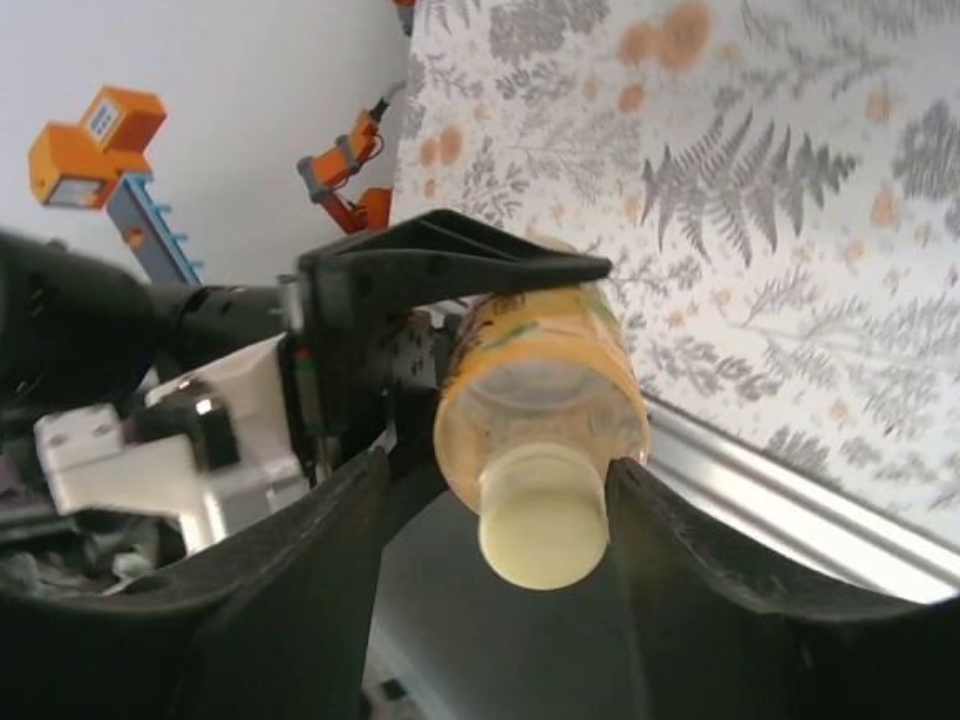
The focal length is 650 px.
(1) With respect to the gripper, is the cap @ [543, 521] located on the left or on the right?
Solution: right
